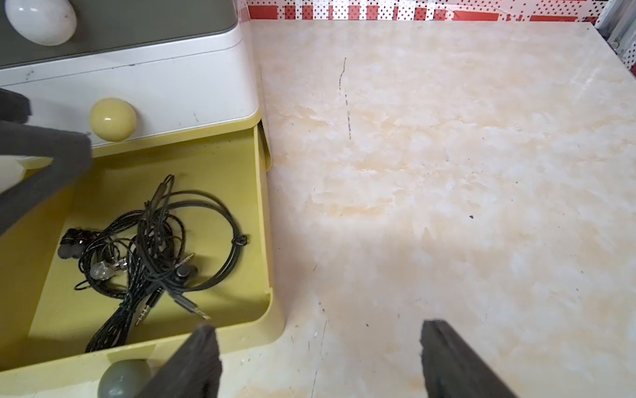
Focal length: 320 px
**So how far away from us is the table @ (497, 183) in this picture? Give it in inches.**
12.1

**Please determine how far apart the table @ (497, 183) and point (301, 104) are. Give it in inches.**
9.0

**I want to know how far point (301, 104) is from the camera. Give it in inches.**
14.9

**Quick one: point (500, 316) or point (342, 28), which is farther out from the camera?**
point (342, 28)

